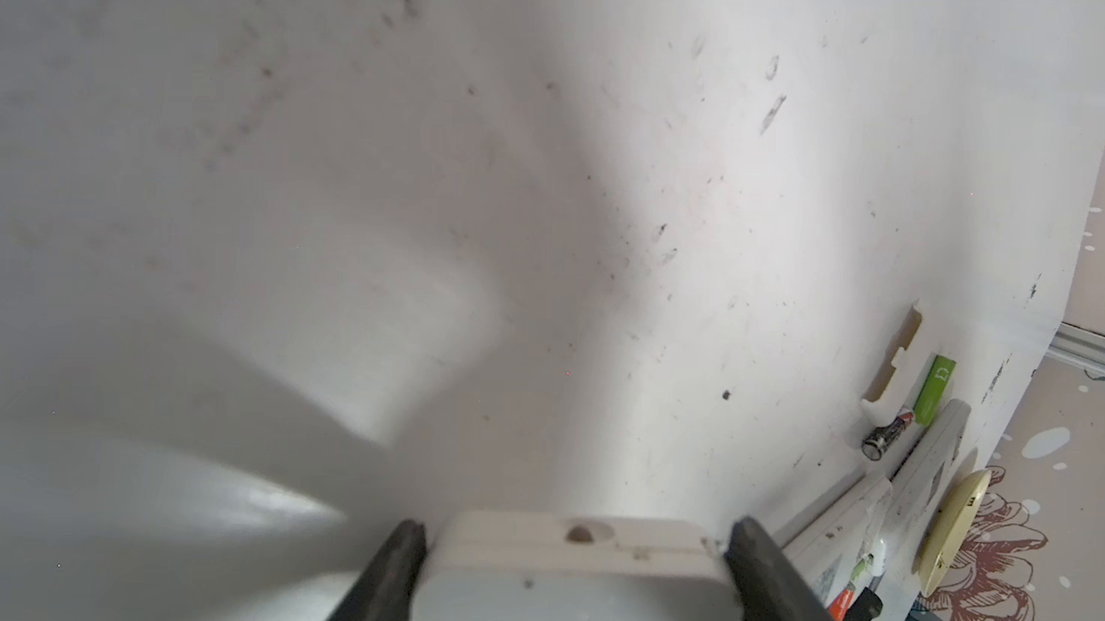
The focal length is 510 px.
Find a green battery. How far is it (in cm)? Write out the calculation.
Position in the image: (924, 410)
Edges: (918, 424), (947, 358)
Apparent size = sqrt((947 - 918)^2 + (424 - 358)^2) = 72 px
Actual size ≈ 4.3 cm
Distance from the camera = focal length * actual size / apparent size = 510 * 4.3 / 72 = 30.5 cm
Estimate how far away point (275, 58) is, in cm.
6.1
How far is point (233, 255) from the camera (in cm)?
6.5
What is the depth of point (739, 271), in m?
0.141
